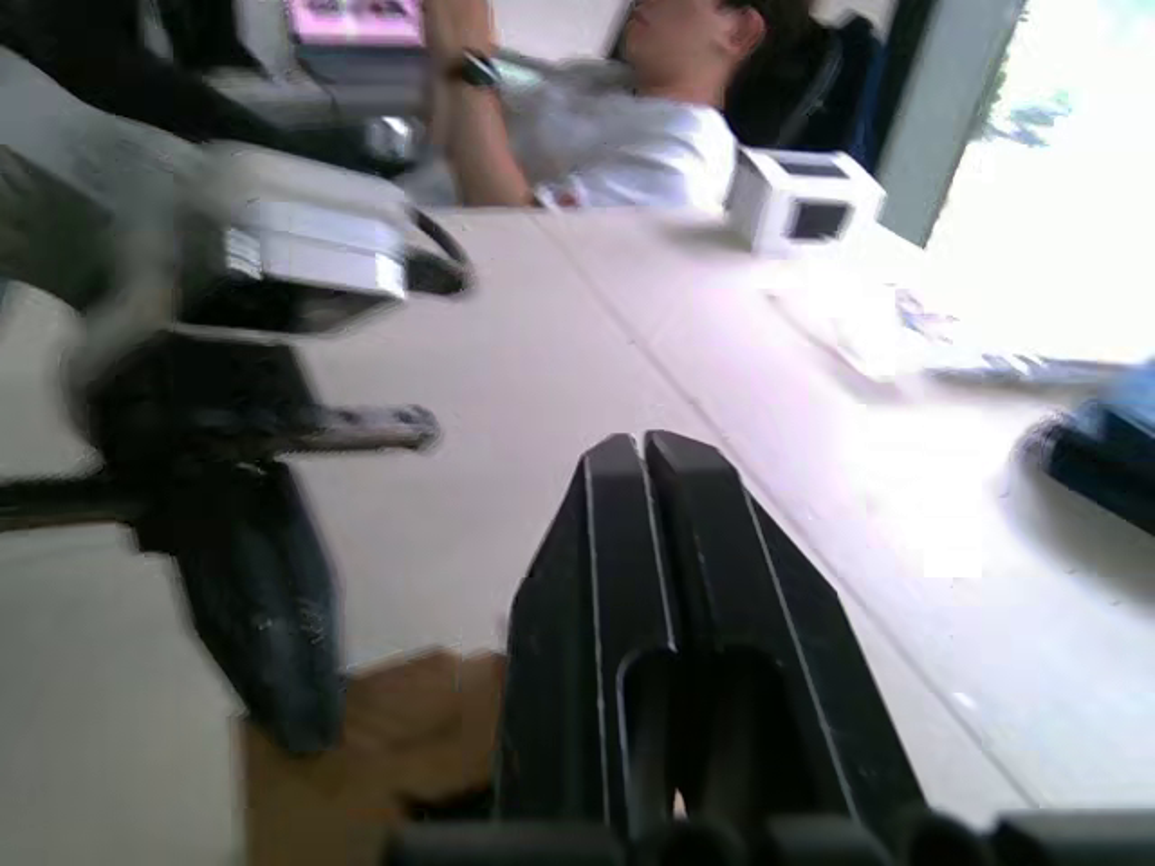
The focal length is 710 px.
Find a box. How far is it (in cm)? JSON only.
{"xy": [796, 202], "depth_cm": 59.1}
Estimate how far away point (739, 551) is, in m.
0.07
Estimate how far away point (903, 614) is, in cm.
30.3
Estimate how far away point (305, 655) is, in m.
0.15
